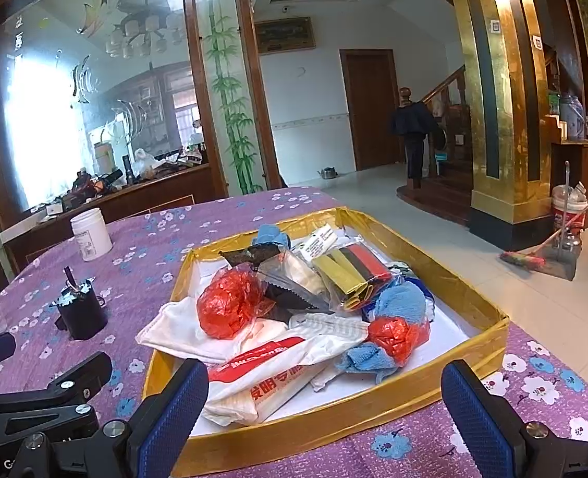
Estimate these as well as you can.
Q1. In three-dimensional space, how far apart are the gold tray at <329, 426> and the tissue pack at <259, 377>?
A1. 5 centimetres.

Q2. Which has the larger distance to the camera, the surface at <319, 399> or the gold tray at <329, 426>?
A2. The surface at <319, 399>.

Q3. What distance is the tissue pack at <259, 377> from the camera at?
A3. 16 centimetres.

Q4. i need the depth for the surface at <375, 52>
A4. 457 centimetres.

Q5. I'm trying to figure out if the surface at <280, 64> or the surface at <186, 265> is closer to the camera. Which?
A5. The surface at <186, 265>.

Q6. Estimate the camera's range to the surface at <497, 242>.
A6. 191 centimetres.

